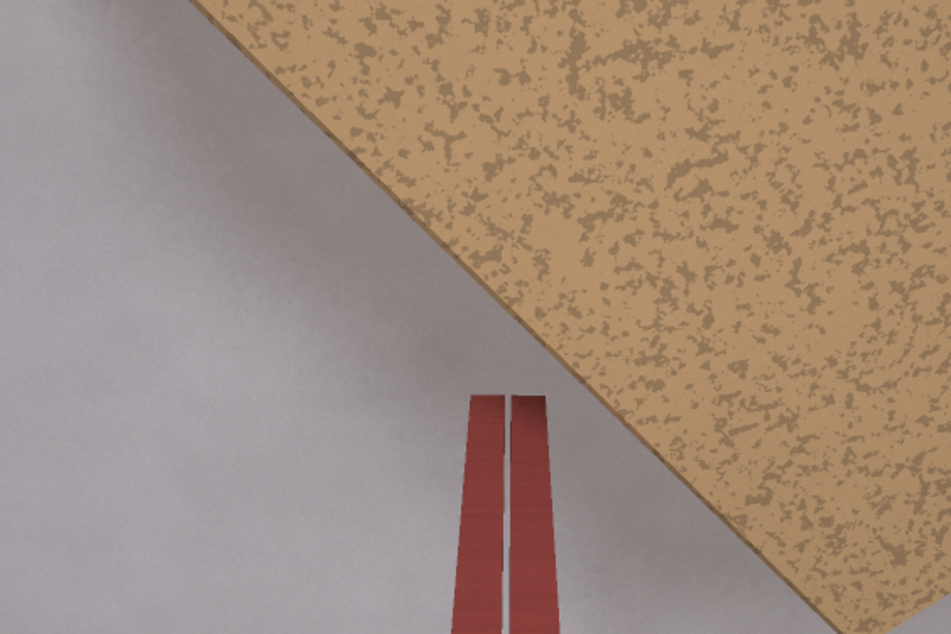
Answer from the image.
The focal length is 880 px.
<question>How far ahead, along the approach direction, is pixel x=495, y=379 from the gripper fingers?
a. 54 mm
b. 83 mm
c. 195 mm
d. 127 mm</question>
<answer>a. 54 mm</answer>
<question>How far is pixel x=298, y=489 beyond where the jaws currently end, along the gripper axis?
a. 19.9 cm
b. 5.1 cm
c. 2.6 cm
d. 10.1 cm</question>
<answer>b. 5.1 cm</answer>
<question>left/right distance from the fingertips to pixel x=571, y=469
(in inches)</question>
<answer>0.5 in to the right</answer>
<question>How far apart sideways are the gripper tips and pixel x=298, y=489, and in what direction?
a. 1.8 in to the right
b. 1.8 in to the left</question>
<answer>b. 1.8 in to the left</answer>
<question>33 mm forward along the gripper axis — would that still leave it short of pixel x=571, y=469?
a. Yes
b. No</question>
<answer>a. Yes</answer>
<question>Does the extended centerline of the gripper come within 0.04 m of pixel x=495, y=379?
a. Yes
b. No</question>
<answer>a. Yes</answer>
